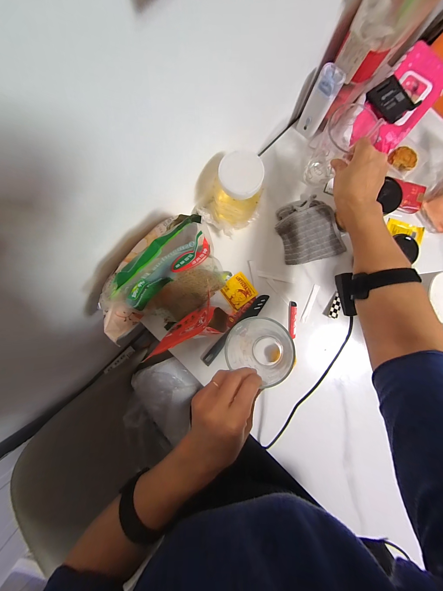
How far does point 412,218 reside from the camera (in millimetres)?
492

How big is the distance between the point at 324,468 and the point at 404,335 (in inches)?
16.99

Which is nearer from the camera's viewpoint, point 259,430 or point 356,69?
point 356,69

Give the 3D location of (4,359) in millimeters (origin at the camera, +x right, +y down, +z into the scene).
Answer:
(-441, 130, 443)

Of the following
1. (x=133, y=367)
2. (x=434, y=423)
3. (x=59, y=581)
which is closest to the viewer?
(x=434, y=423)

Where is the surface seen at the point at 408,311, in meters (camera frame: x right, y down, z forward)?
(0.215, 0.018, 0.251)

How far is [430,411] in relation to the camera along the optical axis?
0.181 metres

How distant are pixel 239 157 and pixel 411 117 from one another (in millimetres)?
382

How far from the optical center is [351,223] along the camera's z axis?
1.034ft

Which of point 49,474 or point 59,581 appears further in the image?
point 49,474

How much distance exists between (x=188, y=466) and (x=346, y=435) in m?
0.400

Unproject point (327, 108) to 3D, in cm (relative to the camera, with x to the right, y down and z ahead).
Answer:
(20.0, -35.3, 41.2)

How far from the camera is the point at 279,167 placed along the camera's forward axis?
475mm

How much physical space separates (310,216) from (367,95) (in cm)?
24.4

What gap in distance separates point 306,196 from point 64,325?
0.564 m

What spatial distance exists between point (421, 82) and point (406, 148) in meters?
0.112

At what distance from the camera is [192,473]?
242mm

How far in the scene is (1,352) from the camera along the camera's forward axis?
0.426 meters

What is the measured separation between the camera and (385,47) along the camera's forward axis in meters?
0.333

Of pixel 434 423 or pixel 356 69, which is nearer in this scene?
pixel 434 423

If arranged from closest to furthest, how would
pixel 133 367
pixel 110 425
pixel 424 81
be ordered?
pixel 424 81 < pixel 110 425 < pixel 133 367

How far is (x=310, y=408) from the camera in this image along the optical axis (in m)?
0.512

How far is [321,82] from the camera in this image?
1.254 ft
